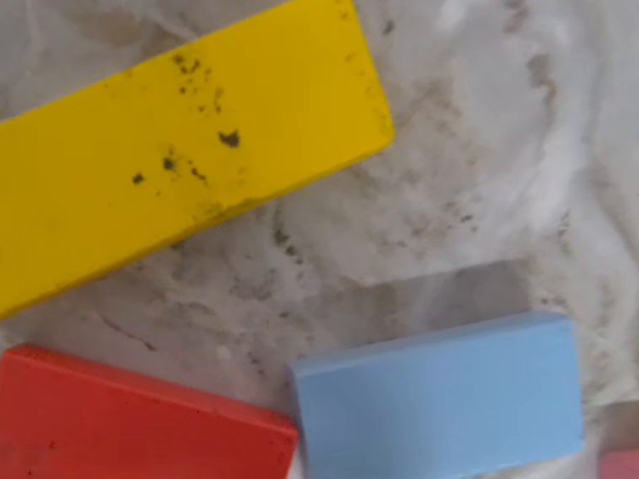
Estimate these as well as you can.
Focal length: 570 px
The camera sees pixel 349,137 at a depth of 0.120 meters.
The camera sees pixel 414,348 at a depth of 0.120 meters.
The camera sees pixel 145,24 at a depth of 0.128 meters.
The camera sees pixel 218,453 at a depth of 0.111 meters.
The camera sees pixel 469,252 at a depth of 0.140 meters.
The camera sees pixel 245,260 at a depth of 0.129 meters.
Along the camera's viewing axis, pixel 432,213 is 0.138 meters out.
